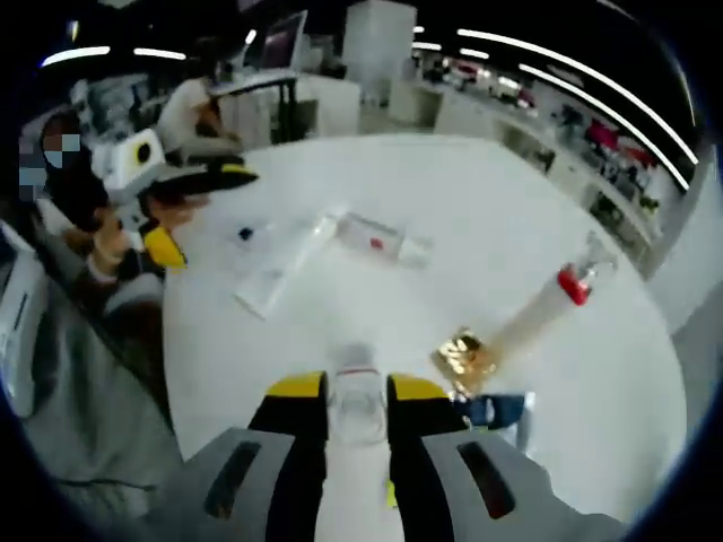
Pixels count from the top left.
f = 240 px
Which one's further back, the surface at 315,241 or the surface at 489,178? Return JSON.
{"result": "surface at 489,178"}

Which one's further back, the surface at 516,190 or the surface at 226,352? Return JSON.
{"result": "surface at 516,190"}

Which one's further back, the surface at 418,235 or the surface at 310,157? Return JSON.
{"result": "surface at 310,157"}

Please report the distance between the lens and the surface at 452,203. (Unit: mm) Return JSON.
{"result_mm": 424}

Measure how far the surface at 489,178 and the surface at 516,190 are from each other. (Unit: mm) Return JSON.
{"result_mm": 87}

